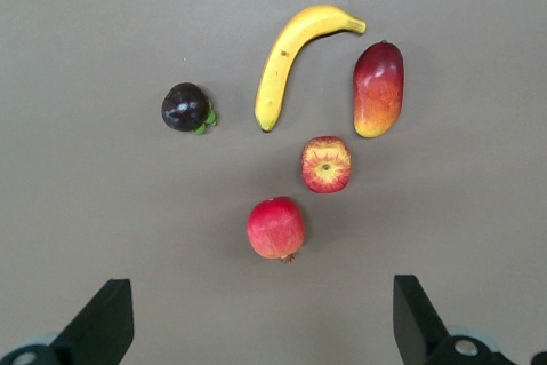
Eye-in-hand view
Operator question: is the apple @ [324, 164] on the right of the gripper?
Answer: yep
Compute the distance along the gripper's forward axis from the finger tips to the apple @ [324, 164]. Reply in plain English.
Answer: Moving straight along its axis, the tool tip reaches the level of the apple @ [324, 164] after 0.385 metres.
